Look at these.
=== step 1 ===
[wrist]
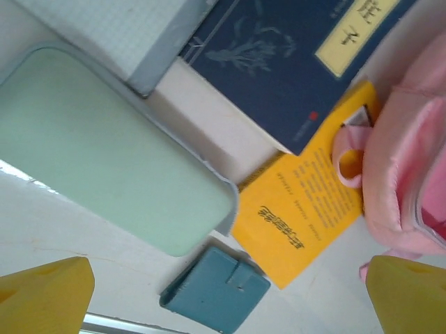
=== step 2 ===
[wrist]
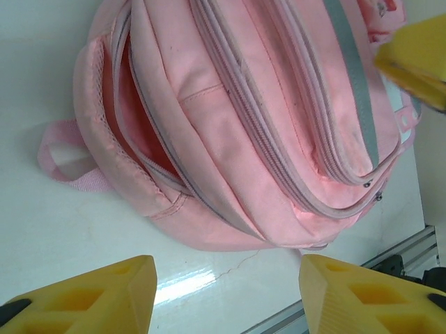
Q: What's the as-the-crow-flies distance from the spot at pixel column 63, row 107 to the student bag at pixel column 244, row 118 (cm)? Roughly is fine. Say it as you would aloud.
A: Fifteen centimetres.
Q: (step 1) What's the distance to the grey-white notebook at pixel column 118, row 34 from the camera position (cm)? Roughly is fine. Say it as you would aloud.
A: Eighteen centimetres.
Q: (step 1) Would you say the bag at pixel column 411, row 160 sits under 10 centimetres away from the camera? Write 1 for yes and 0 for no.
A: 0
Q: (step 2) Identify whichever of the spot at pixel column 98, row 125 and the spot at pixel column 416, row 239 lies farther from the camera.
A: The spot at pixel column 416, row 239.
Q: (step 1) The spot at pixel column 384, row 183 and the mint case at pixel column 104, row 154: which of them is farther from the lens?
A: The spot at pixel column 384, row 183.
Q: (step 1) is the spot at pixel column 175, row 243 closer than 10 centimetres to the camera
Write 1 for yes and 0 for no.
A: 0
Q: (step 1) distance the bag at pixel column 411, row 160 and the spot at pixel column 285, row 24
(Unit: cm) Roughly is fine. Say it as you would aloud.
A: Sixteen centimetres.
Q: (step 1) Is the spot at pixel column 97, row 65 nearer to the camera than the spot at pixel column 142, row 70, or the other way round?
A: The spot at pixel column 97, row 65.
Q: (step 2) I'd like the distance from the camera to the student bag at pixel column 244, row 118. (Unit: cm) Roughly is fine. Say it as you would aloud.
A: Eighteen centimetres.
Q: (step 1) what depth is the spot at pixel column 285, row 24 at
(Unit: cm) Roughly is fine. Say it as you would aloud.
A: Twenty-two centimetres.
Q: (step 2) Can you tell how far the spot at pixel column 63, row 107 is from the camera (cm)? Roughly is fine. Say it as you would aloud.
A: Twenty-two centimetres.
